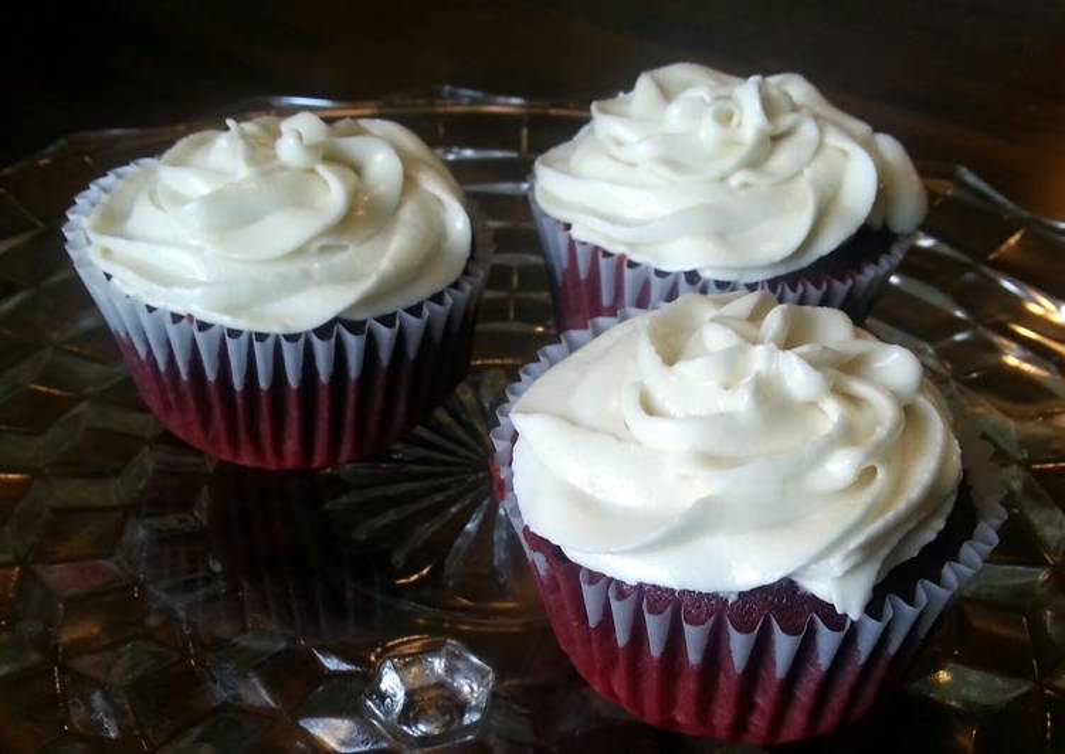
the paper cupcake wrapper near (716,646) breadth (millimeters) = 60
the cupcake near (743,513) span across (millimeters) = 66
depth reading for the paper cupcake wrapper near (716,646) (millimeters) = 258
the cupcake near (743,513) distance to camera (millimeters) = 246
